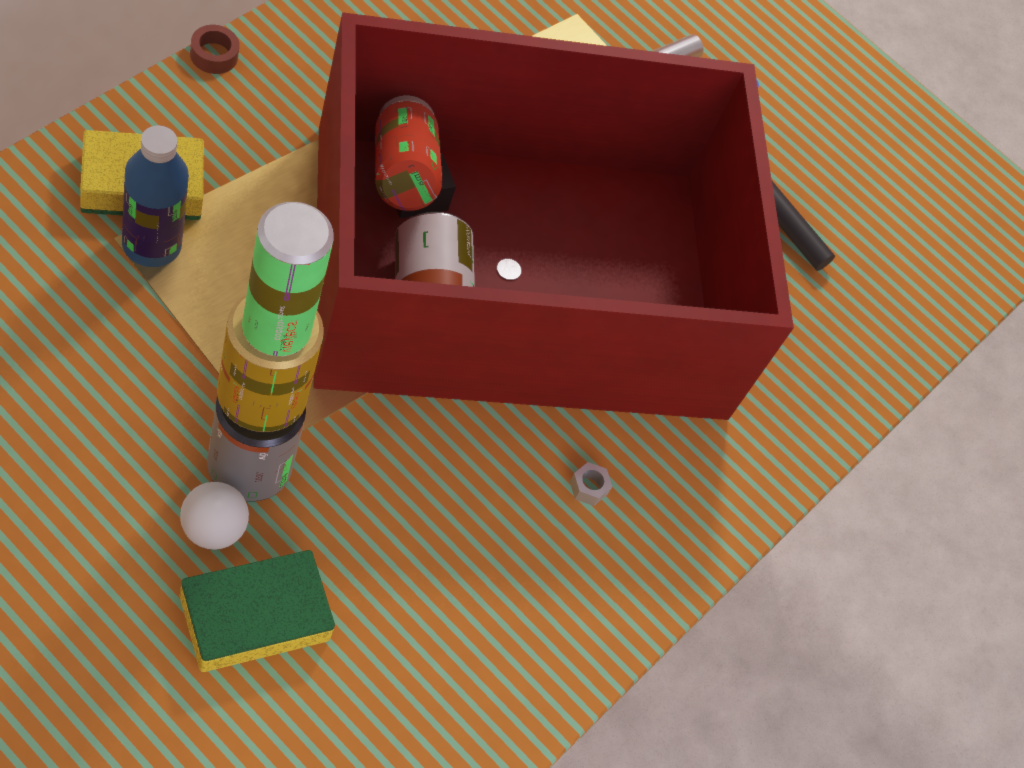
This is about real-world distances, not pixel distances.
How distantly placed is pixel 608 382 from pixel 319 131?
1.297 feet

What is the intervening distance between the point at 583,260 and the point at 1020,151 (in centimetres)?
149.5

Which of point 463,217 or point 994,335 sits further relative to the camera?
point 994,335

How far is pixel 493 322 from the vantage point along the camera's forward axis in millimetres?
1406

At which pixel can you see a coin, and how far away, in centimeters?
[508, 269], 160.1 centimeters

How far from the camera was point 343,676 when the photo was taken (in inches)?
53.72

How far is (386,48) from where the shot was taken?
1524 millimetres

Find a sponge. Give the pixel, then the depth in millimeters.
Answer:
(256, 610), 1342 millimeters

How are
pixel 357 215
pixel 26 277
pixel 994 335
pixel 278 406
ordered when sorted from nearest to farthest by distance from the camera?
1. pixel 278 406
2. pixel 26 277
3. pixel 357 215
4. pixel 994 335

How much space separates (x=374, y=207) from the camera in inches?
63.14

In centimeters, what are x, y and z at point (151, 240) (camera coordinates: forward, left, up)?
(147.9, 32.5, 13.0)

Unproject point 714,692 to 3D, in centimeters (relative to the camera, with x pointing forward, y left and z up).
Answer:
(220.6, -27.3, -41.5)

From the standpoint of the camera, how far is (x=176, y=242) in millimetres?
1502

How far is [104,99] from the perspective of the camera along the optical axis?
1601 mm

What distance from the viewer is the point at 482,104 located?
159.9cm

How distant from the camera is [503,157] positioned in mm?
1672

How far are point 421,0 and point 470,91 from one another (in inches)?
8.98

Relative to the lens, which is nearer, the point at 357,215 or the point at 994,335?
the point at 357,215

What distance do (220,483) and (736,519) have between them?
18.92 inches
